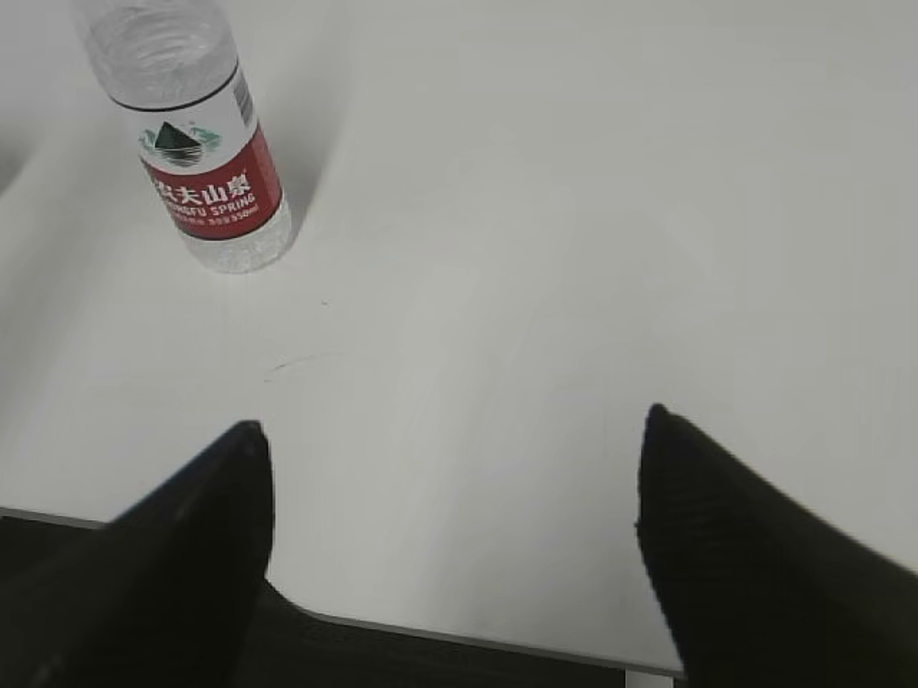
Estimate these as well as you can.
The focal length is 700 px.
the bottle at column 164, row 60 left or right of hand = left
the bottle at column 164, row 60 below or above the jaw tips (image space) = above
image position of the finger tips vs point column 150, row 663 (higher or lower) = higher
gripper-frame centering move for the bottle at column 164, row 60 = 12.2 cm to the left and 4.7 cm up
